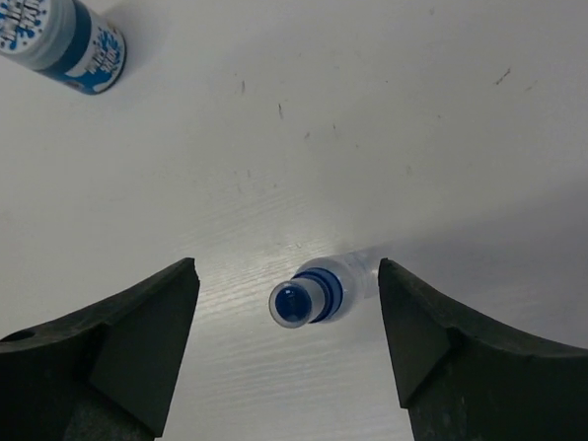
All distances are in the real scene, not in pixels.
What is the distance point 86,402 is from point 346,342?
20.3 centimetres

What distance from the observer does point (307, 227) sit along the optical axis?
271mm

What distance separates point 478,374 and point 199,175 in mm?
263

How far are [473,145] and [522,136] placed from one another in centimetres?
2.9

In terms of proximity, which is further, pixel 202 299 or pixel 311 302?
pixel 202 299

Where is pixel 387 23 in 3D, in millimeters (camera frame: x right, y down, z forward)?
(64, -136, 264)

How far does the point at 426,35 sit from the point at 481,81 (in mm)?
49

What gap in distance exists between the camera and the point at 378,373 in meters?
0.250

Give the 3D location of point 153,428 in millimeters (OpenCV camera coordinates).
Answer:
(-40, 59, 109)

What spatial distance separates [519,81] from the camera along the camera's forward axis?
237 millimetres

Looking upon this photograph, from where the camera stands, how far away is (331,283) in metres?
0.162

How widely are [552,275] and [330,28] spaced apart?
0.219 metres

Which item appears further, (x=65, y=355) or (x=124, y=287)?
(x=124, y=287)

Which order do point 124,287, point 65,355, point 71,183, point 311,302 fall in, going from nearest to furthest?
point 65,355 < point 311,302 < point 124,287 < point 71,183

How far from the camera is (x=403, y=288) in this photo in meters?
0.113

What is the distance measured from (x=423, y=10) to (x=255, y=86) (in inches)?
5.05

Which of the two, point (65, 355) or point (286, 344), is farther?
point (286, 344)

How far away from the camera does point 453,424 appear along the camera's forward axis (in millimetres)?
76

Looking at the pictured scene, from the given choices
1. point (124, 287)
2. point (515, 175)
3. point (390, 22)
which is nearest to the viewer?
point (515, 175)

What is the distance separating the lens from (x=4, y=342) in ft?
0.240

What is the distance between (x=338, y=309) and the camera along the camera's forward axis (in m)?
0.168

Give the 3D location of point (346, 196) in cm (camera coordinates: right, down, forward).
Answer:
(3.6, -1.6, 26.4)

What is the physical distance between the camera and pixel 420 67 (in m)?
0.255
